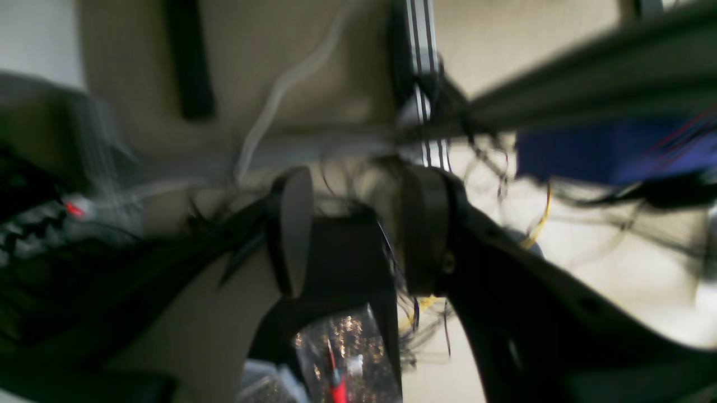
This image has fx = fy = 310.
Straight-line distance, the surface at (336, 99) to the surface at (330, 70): 23 mm.
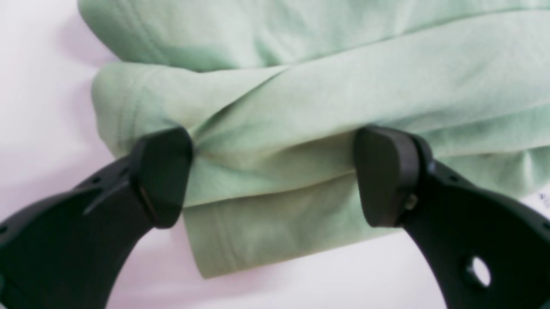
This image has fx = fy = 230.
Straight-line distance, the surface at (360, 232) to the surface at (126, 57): 133 mm.
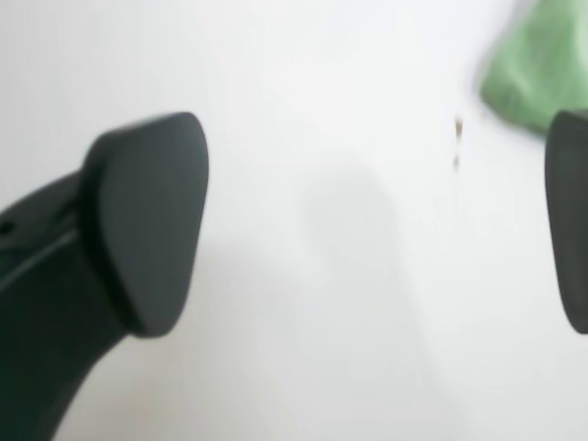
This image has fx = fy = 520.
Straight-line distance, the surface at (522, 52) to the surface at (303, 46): 97 mm.
